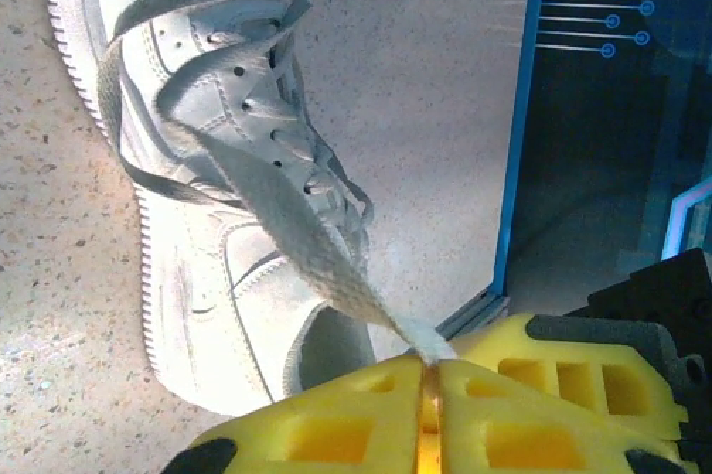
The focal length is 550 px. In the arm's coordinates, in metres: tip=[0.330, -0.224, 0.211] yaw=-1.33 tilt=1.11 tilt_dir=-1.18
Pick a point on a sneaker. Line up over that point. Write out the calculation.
Sneaker: pixel (173, 12)
Spot straight below the gripper: left of the picture
Offset right in the picture ≈ 0.071 m
Offset up in the picture ≈ 0.057 m
Picture right, in the arm's axes = (cos(yaw), sin(yaw)) = (cos(-1.33), sin(-1.33)) = (0.238, -0.971)
Picture up, in the arm's axes = (-sin(yaw), cos(yaw)) = (0.971, 0.238)
Move = offset right × picture right + offset up × picture up = 0.071 × (0.238, -0.971) + 0.057 × (0.971, 0.238) = (0.072, -0.055) m
Goal = tip + move = (0.330, -0.224) + (0.072, -0.055) = (0.402, -0.279) m
Distance to move = √(0.072² + (-0.055)²) = 0.091 m
Lined up to begin with (within 0.02 m)? 0.091 ≥ 0.02, so no
